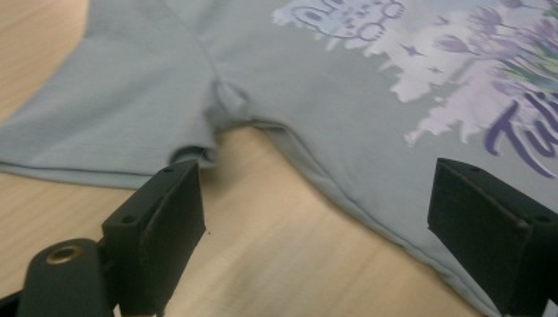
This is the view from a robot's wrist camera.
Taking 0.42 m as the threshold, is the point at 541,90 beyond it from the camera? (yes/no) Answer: No
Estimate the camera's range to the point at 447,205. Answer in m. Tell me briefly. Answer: Looks like 0.084 m.
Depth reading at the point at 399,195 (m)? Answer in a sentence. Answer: I'd say 0.150 m.
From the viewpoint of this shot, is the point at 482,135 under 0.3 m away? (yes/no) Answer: Yes
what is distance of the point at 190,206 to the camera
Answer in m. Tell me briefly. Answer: 0.084 m from the camera.
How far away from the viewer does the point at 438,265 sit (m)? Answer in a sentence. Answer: I'd estimate 0.133 m.
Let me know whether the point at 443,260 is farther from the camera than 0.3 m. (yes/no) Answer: No
